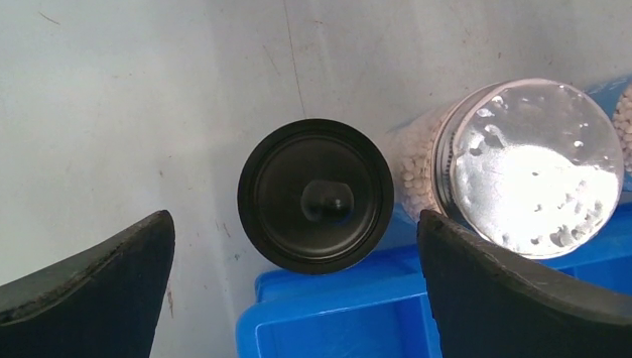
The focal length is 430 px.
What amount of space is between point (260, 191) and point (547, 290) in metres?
0.108

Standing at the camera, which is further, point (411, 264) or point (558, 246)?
point (411, 264)

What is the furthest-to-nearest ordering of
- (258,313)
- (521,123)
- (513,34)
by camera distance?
(513,34)
(258,313)
(521,123)

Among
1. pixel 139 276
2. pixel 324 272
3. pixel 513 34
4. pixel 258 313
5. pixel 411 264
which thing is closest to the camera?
pixel 139 276

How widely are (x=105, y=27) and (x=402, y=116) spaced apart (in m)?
0.197

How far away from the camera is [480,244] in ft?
0.360

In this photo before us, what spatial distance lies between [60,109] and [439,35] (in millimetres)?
247

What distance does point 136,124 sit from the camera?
26.7cm

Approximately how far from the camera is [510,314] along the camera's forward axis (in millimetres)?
88

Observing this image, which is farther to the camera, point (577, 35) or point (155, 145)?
point (577, 35)

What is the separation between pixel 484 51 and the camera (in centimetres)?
28.7

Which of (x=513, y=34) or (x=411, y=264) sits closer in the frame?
(x=411, y=264)

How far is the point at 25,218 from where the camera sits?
0.856 ft

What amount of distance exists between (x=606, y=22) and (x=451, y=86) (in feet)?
0.384

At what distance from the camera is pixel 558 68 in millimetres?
292

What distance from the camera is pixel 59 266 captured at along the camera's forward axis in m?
0.093

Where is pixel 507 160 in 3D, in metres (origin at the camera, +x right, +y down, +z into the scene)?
(0.058, -0.006, 0.133)

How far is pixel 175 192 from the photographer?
270 mm

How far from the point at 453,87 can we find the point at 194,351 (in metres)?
0.238

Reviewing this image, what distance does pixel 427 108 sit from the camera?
28.4 cm

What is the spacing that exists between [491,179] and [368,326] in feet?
0.571

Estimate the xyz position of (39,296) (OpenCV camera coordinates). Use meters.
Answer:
(-0.049, 0.021, 0.075)

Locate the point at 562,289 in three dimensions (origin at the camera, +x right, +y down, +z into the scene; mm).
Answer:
(46, 21, 82)
